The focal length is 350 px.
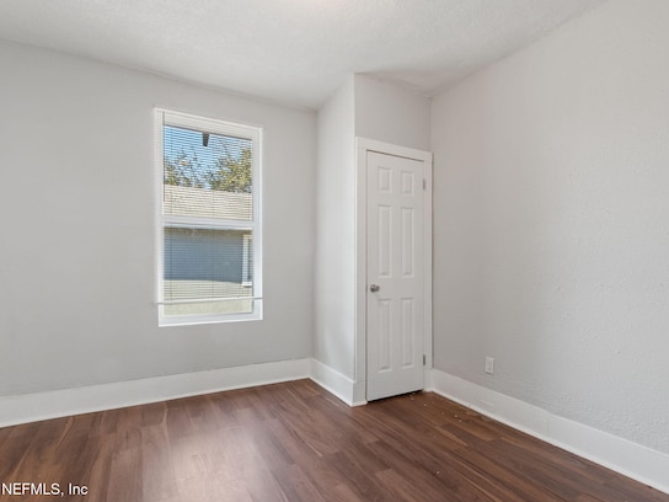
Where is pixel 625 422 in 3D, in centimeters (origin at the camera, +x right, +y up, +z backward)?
(165, -97, -191)

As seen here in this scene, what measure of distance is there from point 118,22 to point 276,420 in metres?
2.94

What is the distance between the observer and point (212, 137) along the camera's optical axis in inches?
129

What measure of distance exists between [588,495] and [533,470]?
265mm

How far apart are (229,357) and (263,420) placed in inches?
32.7

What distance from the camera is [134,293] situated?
2896 mm

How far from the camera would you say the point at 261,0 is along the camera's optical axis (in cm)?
209

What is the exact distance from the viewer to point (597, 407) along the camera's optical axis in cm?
204

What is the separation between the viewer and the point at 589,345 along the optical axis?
6.86 ft

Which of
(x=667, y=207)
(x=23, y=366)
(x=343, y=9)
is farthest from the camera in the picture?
(x=23, y=366)

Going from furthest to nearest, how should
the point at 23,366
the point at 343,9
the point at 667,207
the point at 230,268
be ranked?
the point at 230,268 → the point at 23,366 → the point at 343,9 → the point at 667,207

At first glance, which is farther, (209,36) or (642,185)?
(209,36)

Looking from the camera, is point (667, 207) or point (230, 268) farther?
point (230, 268)

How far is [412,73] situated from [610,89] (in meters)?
1.42

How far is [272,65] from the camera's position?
2.81 meters

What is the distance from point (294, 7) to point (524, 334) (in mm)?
2668

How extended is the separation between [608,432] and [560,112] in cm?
201

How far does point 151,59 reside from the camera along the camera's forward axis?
9.06 feet

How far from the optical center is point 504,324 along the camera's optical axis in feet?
8.47

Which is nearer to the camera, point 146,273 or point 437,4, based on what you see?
point 437,4

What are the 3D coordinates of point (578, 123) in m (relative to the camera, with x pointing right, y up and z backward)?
(1.56, 0.82, -2.16)

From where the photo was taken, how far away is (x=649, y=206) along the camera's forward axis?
1840mm

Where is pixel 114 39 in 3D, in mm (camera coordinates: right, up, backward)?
(-1561, 1504, -2518)
